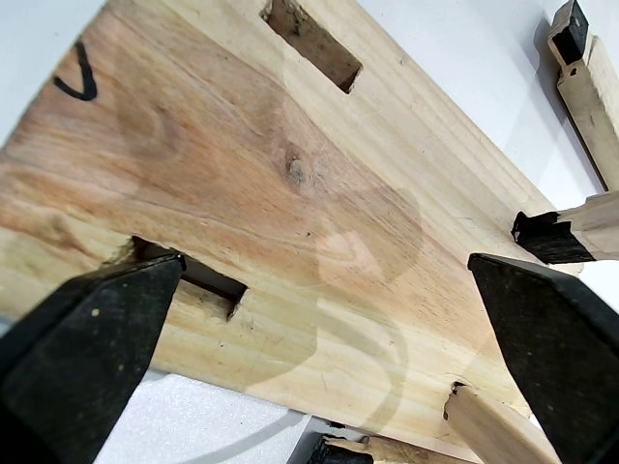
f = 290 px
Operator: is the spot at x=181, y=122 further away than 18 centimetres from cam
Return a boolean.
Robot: false
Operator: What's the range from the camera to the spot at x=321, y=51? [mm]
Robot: 114 millimetres or so.
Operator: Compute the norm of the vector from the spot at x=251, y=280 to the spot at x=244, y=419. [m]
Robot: Best guess: 0.067 metres.
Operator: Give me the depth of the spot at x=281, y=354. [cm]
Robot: It's about 11.5 centimetres away.
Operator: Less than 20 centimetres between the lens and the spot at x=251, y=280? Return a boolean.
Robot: true
